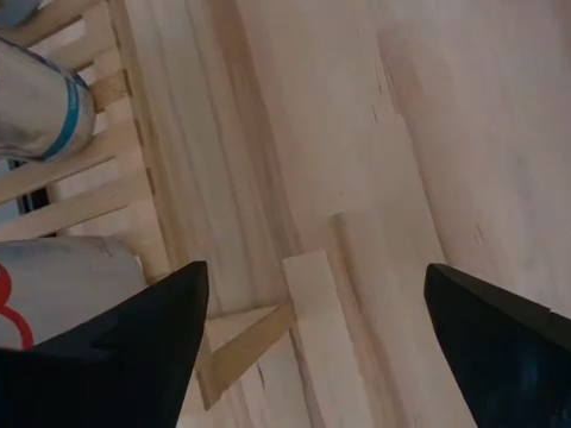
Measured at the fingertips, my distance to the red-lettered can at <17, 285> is 10.2 cm.
